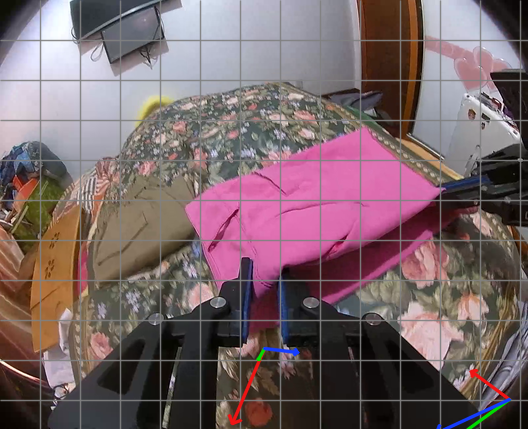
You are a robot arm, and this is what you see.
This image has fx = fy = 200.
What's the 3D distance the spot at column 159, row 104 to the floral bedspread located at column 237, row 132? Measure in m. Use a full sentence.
Going straight from the spot at column 159, row 104 to the floral bedspread located at column 237, row 132 covers 1.229 meters.
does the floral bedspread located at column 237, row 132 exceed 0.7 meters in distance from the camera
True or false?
false
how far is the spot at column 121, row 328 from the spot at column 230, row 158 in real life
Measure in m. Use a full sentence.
The distance of the spot at column 230, row 158 from the spot at column 121, row 328 is about 0.328 meters.
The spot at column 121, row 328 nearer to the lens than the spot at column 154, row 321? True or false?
false
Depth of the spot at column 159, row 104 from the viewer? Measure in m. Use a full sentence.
The spot at column 159, row 104 appears at a camera distance of 1.168 meters.
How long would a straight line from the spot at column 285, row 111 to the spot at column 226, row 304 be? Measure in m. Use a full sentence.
The distance from the spot at column 285, row 111 to the spot at column 226, row 304 is 0.453 meters.
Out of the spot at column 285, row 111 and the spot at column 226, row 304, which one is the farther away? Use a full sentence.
Of the spot at column 285, row 111 and the spot at column 226, row 304, the one with the larger depth is the spot at column 285, row 111.
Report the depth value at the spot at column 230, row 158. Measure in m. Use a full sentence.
From where the picture was taken, the spot at column 230, row 158 is about 0.361 meters away.
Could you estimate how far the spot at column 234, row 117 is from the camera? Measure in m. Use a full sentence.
The distance between the lens and the spot at column 234, row 117 is 0.496 meters.
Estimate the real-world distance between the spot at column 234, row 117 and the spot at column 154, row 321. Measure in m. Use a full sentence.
A straight line from the spot at column 234, row 117 to the spot at column 154, row 321 would be 0.528 meters long.
